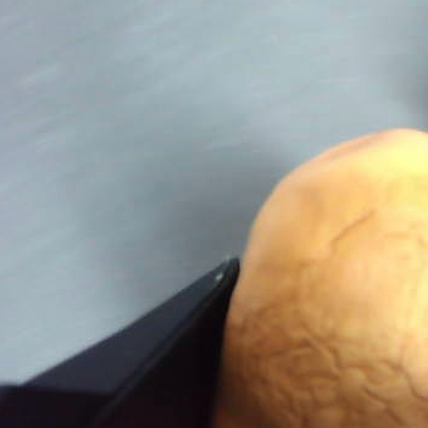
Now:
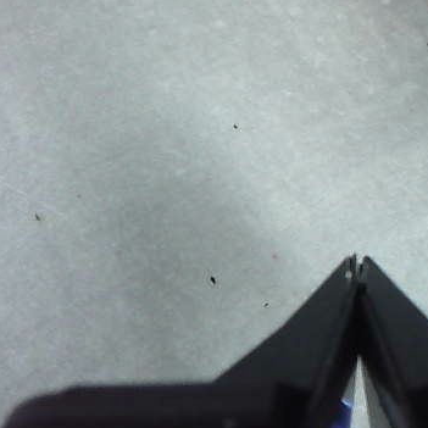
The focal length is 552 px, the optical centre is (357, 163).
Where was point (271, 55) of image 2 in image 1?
hidden
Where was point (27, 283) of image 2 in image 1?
out of view
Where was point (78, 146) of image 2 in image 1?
hidden
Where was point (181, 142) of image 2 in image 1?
hidden
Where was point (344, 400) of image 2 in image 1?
on the gripper
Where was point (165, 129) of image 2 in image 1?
hidden
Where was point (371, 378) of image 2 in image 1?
on the gripper
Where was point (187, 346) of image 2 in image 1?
out of view
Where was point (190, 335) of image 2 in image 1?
out of view
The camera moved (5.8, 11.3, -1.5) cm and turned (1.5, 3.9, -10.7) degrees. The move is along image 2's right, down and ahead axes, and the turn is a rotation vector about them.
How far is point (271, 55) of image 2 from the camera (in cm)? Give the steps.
Same point in image 1: hidden, so can't triangulate
Depth by eye ≈ 46.1 cm
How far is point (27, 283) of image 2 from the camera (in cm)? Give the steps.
Same point in image 1: out of view, so can't triangulate
Depth by eye ≈ 34.7 cm
